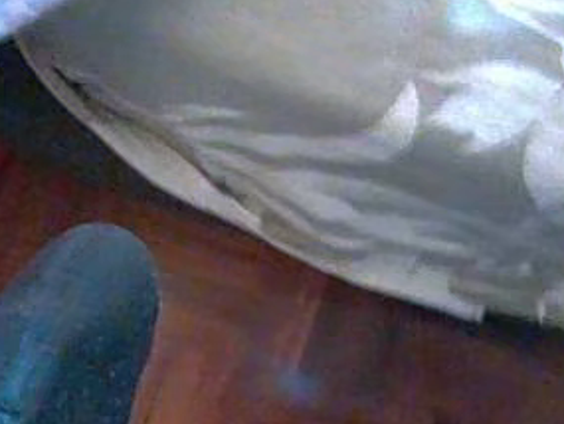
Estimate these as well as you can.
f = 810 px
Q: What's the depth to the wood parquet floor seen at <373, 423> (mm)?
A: The wood parquet floor seen at <373, 423> lies at roughly 652 mm from the camera.
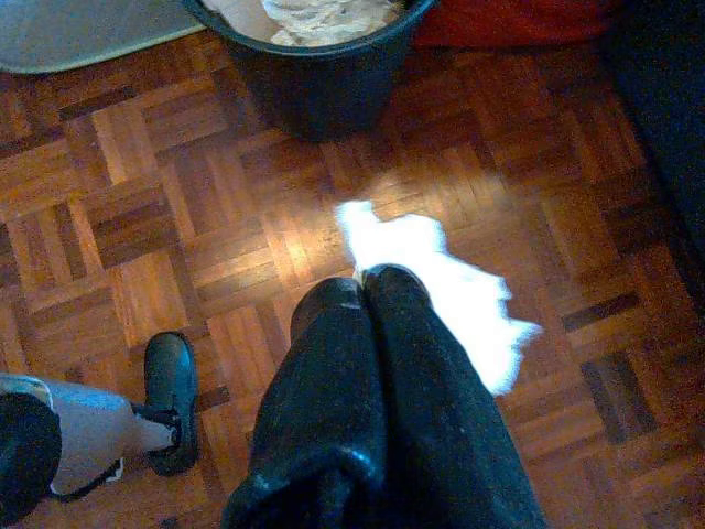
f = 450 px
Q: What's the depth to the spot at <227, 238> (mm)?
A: The spot at <227, 238> lies at roughly 677 mm from the camera.
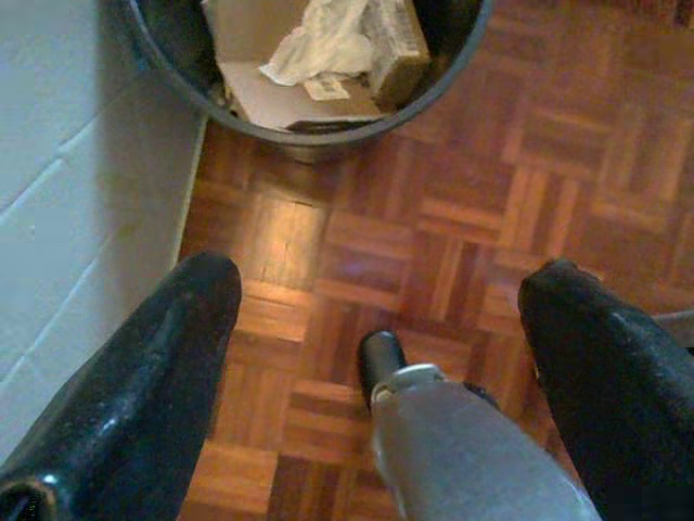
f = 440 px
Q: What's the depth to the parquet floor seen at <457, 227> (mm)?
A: The parquet floor seen at <457, 227> lies at roughly 657 mm from the camera.
